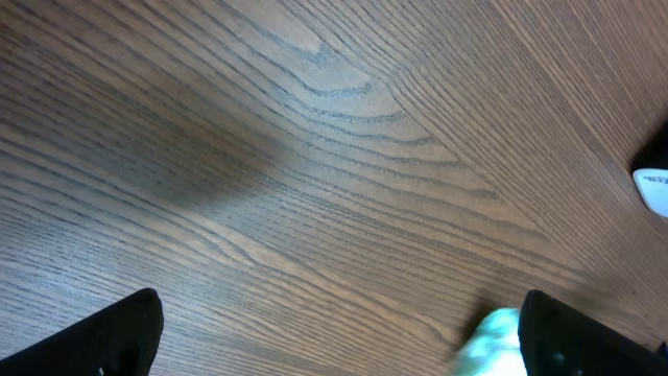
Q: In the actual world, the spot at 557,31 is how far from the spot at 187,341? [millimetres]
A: 339 millimetres
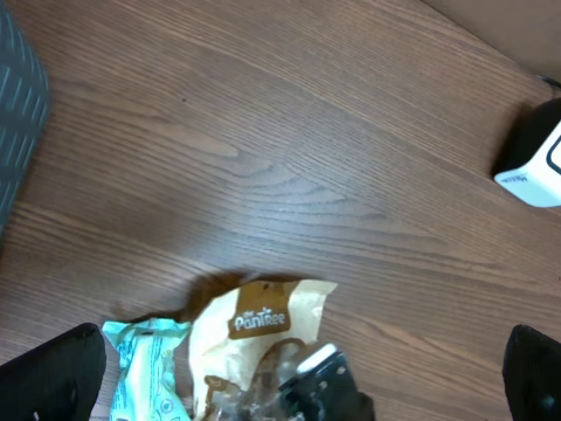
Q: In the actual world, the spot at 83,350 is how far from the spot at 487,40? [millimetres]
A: 549 millimetres
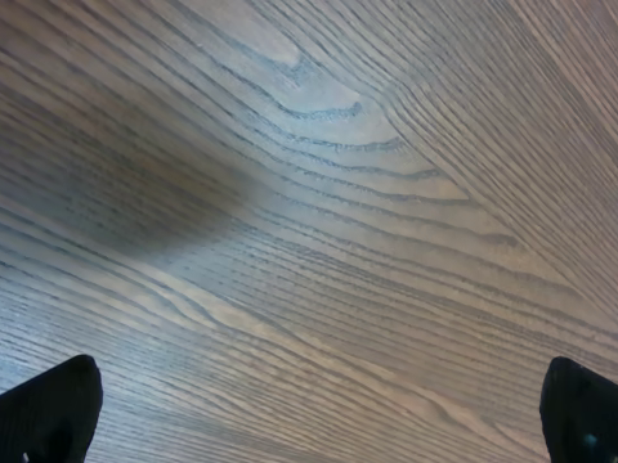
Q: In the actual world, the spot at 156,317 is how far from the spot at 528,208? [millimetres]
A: 235 millimetres
